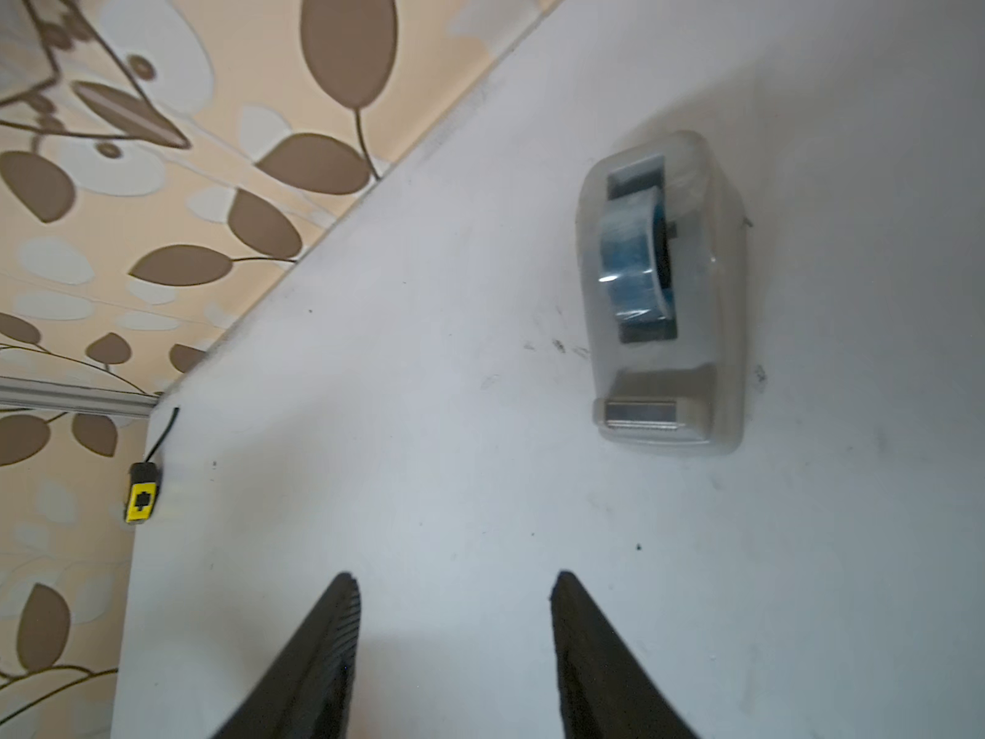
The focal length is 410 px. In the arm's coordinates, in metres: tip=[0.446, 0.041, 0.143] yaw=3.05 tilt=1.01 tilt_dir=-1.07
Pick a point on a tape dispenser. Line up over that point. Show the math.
Tape dispenser: pixel (662, 300)
Where the gripper would land: (640, 556)
Error right in the image ≈ 0.036 m
Error up in the image ≈ 0.088 m
Image right, in the arm's axes = (cos(yaw), sin(yaw)) = (cos(3.05), sin(3.05)) = (-0.996, 0.091)
Image up, in the arm's axes = (-sin(yaw), cos(yaw)) = (-0.091, -0.996)
Move = error right × image right + error up × image up = 0.036 × (-0.996, 0.091) + 0.088 × (-0.091, -0.996) = (-0.044, -0.084) m
New position = tip + move = (0.446, 0.041) + (-0.044, -0.084) = (0.402, -0.043) m
Length of the move = √((-0.044)² + (-0.084)²) = 0.095 m
Lined up to begin with (within 0.02 m)? 0.095 ≥ 0.02, so no
